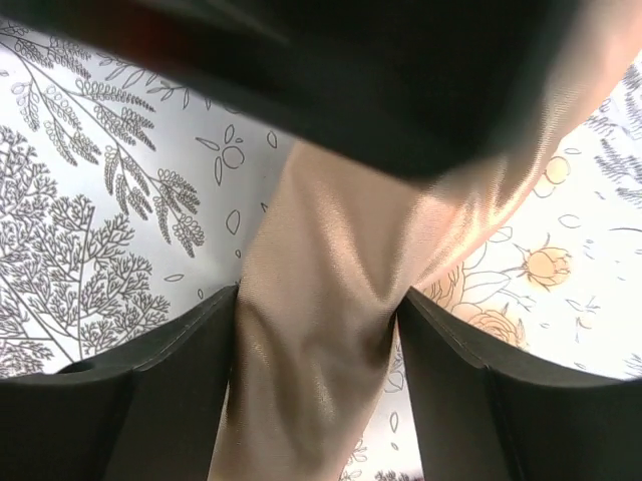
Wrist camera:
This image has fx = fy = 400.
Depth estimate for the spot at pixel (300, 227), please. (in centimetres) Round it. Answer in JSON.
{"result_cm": 14}
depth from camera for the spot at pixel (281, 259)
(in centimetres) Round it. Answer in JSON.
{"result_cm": 14}
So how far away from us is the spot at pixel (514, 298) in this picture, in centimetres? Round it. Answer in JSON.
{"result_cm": 16}
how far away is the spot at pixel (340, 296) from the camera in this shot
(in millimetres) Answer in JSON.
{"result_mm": 134}
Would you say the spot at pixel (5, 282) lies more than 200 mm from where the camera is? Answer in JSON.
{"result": false}
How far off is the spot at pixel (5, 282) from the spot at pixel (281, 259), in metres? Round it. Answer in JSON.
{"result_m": 0.11}
